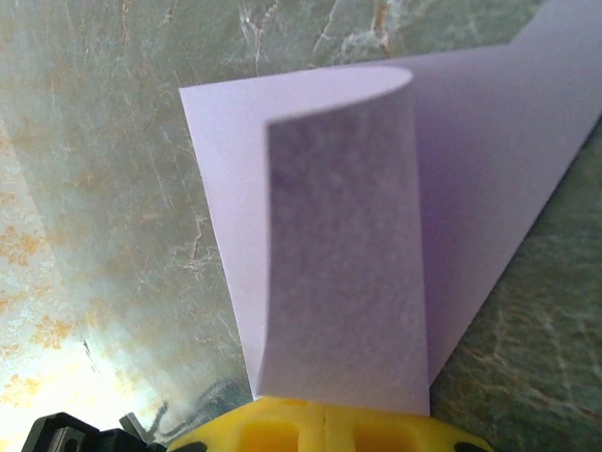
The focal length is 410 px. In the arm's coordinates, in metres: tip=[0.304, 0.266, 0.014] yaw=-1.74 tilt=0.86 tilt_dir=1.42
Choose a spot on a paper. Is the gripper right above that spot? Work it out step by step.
Paper: at (310, 163)
Going straight down, the gripper lands at: (335, 396)
Error right in the image ~ 0.006 m (measured parallel to the ground, though from here the point appears left of the landing spot)
Error up in the image ~ 0.058 m
Image right, in the arm's axes = (cos(yaw), sin(yaw)) = (cos(-1.74), sin(-1.74)) = (-0.168, -0.986)
Image up, in the arm's axes = (-sin(yaw), cos(yaw)) = (0.986, -0.168)
Move = error right * image right + error up * image up = 0.006 * (-0.168, -0.986) + 0.058 * (0.986, -0.168) = (0.056, -0.016) m
New position = tip + move = (0.304, 0.266) + (0.056, -0.016) = (0.360, 0.250) m
Distance to move = sqrt(0.056**2 + (-0.016)**2) = 0.058 m
Lined up (within 0.02 m)? 0.058 >= 0.02, so no
